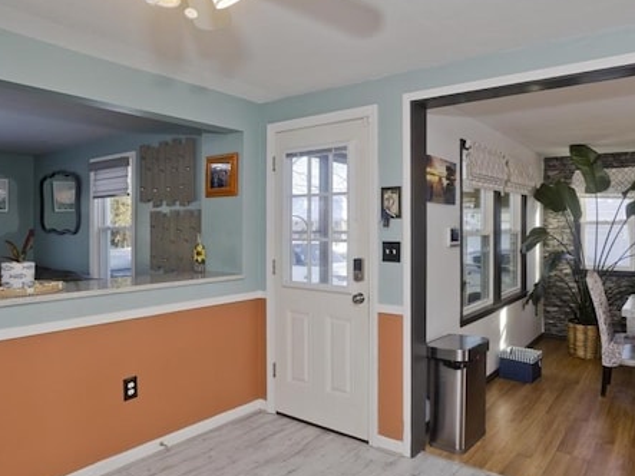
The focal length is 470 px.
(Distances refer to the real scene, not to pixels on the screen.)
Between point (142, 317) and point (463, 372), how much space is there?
1.95 meters

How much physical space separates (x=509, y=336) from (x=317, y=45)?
348 cm

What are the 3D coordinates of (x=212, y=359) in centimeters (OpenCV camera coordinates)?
(-70, 82, 326)

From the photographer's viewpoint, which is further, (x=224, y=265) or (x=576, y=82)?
(x=224, y=265)

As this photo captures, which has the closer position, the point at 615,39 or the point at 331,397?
the point at 615,39

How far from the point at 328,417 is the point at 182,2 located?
2.52 m

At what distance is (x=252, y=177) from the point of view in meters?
3.48

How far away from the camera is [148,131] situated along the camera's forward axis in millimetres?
4352

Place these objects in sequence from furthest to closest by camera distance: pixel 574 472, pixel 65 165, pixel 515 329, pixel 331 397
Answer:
pixel 65 165 > pixel 515 329 > pixel 331 397 > pixel 574 472

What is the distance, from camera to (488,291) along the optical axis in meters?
4.22

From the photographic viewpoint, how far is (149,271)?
14.4ft

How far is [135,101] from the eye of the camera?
2.80 meters

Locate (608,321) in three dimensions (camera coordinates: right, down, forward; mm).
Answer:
(2267, 653, 3473)

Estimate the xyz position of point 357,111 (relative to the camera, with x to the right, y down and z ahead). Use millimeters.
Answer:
(256, -786, 2918)

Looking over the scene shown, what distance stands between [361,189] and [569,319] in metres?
3.68

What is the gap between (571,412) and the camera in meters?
3.32

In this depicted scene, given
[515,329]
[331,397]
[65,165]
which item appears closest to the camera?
[331,397]

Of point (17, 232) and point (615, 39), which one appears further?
point (17, 232)

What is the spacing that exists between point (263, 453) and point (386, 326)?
1.06 meters

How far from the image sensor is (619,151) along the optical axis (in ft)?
16.4

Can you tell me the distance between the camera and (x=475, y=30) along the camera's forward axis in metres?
2.14

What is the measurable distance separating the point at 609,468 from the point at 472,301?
165 cm

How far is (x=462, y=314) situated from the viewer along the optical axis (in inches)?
143
